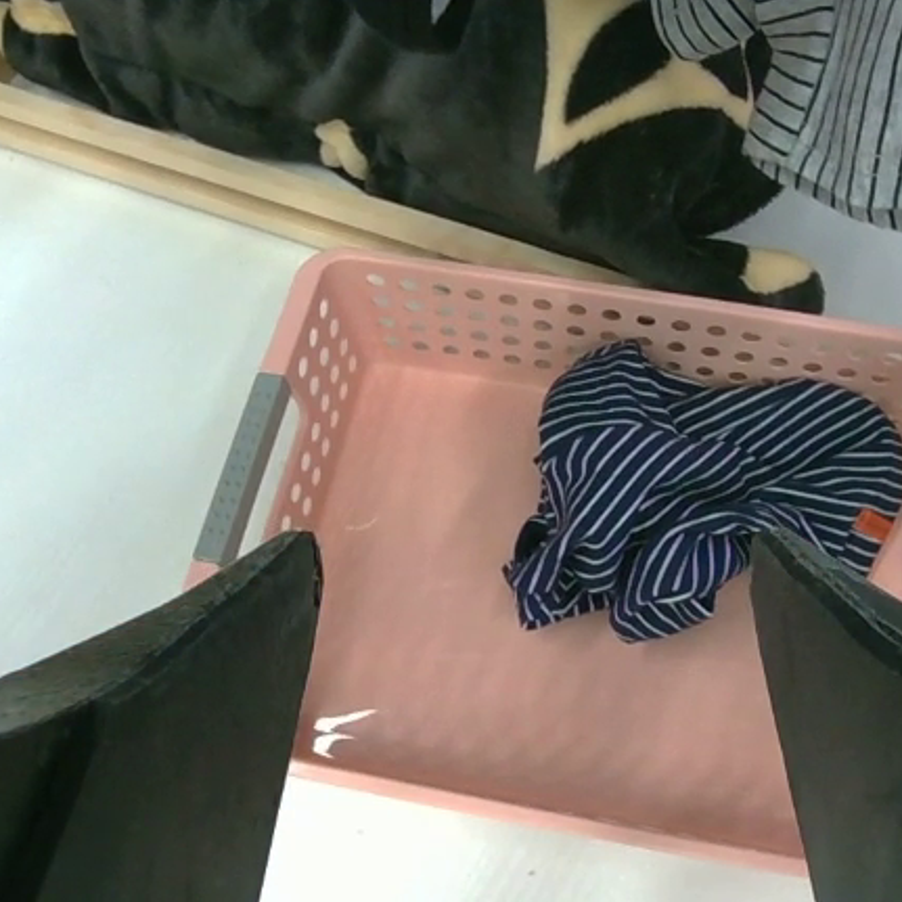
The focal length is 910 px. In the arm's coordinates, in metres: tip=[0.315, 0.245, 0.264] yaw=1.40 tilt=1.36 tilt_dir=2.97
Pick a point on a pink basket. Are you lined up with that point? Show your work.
Pink basket: pixel (568, 729)
Spot straight below the gripper: (537, 759)
Error right in the image ≈ 0.012 m
Error up in the image ≈ 0.012 m
Image right, in the arm's axes = (cos(yaw), sin(yaw)) = (cos(1.40), sin(1.40)) = (0.170, 0.985)
Image up, in the arm's axes = (-sin(yaw), cos(yaw)) = (-0.985, 0.170)
Move = error right × image right + error up × image up = 0.012 × (0.170, 0.985) + 0.012 × (-0.985, 0.170) = (-0.010, 0.014) m
New position = tip + move = (0.315, 0.245) + (-0.010, 0.014) = (0.305, 0.259) m
Distance to move = √((-0.010)² + 0.014²) = 0.017 m
Lined up (within 0.02 m)? 0.017 < 0.02, so yes
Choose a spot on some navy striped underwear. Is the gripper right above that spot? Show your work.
Navy striped underwear: pixel (685, 463)
Spot straight below the gripper: (537, 759)
Error right in the image ≈ 0.057 m
Error up in the image ≈ 0.099 m
Image right, in the arm's axes = (cos(yaw), sin(yaw)) = (cos(1.40), sin(1.40)) = (0.170, 0.985)
Image up, in the arm's axes = (-sin(yaw), cos(yaw)) = (-0.985, 0.170)
Move = error right × image right + error up × image up = 0.057 × (0.170, 0.985) + 0.099 × (-0.985, 0.170) = (-0.088, 0.073) m
New position = tip + move = (0.315, 0.245) + (-0.088, 0.073) = (0.227, 0.318) m
Distance to move = √((-0.088)² + 0.073²) = 0.114 m
Lined up (within 0.02 m)? 0.114 ≥ 0.02, so no
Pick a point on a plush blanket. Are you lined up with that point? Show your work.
Plush blanket: pixel (555, 137)
Spot straight below the gripper: (537, 759)
Error right in the image ≈ 0.008 m
Error up in the image ≈ 0.214 m
Image right, in the arm's axes = (cos(yaw), sin(yaw)) = (cos(1.40), sin(1.40)) = (0.170, 0.985)
Image up, in the arm's axes = (-sin(yaw), cos(yaw)) = (-0.985, 0.170)
Move = error right × image right + error up × image up = 0.008 × (0.170, 0.985) + 0.214 × (-0.985, 0.170) = (-0.209, 0.044) m
New position = tip + move = (0.315, 0.245) + (-0.209, 0.044) = (0.106, 0.289) m
Distance to move = √((-0.209)² + 0.044²) = 0.214 m
Lined up (within 0.02 m)? 0.214 ≥ 0.02, so no
